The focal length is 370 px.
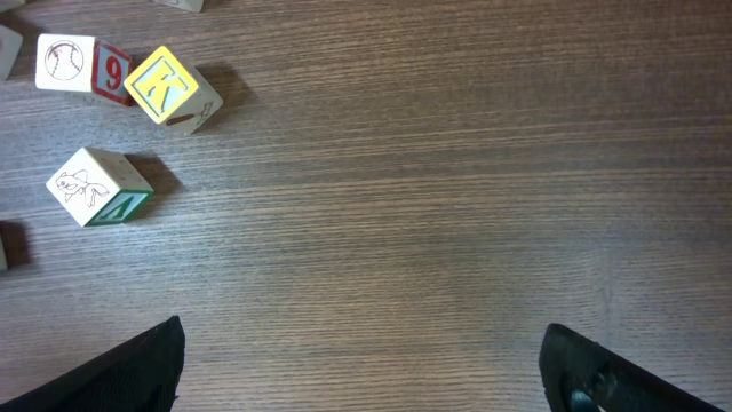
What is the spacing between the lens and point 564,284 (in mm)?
207

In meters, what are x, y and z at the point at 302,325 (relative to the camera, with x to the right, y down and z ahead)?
(-0.035, 0.070, 0.214)

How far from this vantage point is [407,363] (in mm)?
211

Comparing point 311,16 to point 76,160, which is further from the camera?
point 311,16

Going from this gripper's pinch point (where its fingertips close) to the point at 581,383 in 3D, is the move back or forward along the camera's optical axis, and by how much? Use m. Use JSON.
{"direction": "back", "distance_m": 0.017}

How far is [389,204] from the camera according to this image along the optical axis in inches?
8.34

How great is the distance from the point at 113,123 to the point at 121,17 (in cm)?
6.3

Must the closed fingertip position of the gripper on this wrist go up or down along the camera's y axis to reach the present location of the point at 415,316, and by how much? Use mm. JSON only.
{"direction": "down", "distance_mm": 28}

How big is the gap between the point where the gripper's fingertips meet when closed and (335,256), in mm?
120

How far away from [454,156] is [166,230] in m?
0.174

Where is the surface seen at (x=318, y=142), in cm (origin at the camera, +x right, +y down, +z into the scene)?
(-2.5, -3.6, 21.4)

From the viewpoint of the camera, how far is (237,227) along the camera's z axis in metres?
0.216

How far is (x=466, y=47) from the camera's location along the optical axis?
210mm

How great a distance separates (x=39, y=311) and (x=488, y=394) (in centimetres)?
27.1

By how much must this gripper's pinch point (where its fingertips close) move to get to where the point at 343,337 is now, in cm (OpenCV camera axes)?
(-1.1, 4.1, 11.8)

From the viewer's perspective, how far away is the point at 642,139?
20.5cm

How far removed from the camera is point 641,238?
0.205 metres

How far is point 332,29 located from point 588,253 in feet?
0.634

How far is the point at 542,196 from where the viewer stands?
0.680 feet

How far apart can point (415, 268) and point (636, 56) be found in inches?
6.73

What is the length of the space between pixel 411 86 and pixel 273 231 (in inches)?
4.52

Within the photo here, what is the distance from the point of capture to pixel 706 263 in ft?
0.665

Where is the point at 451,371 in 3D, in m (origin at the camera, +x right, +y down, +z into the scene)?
(0.050, 0.094, 0.210)

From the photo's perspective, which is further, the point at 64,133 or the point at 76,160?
the point at 64,133
